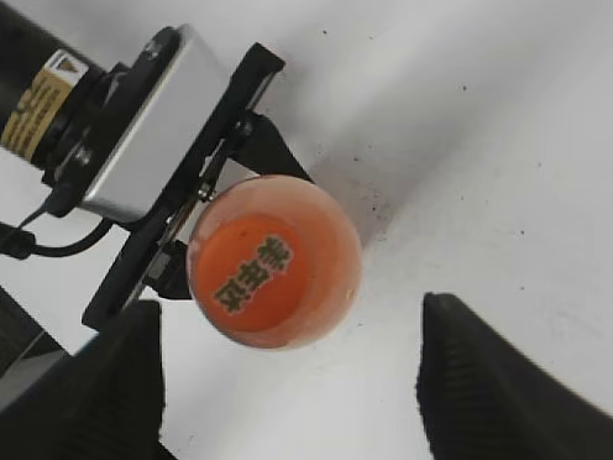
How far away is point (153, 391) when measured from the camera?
0.111m

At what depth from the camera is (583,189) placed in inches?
15.37

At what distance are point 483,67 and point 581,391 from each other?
0.215 meters

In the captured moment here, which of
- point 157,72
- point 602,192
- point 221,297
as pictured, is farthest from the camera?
point 602,192

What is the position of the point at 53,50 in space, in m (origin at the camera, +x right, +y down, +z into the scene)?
(-0.114, -0.081, 0.273)

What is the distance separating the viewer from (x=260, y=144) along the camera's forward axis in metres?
0.306

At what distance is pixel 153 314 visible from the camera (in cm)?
11.0

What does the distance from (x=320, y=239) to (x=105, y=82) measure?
5.88 inches

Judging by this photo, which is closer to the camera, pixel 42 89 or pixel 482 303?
pixel 42 89

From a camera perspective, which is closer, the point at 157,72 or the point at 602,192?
the point at 157,72

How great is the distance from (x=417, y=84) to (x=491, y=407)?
336mm

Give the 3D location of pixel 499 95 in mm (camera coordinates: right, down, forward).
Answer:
(125, -87, 393)

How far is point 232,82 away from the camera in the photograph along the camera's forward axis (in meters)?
0.305

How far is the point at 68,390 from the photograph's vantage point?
84 millimetres

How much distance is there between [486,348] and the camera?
9.6 cm

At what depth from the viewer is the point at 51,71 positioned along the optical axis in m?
0.268

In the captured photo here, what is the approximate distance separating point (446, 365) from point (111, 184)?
152 millimetres

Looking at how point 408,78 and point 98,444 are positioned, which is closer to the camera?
point 98,444

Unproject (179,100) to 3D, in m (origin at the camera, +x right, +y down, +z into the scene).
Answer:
(-0.046, -0.047, 0.221)

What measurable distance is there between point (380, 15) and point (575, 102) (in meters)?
0.137

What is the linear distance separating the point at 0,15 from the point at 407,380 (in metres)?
0.304

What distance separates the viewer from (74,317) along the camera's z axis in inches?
15.82

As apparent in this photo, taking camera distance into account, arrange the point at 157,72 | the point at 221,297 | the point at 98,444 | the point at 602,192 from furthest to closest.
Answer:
the point at 602,192 > the point at 157,72 > the point at 221,297 > the point at 98,444
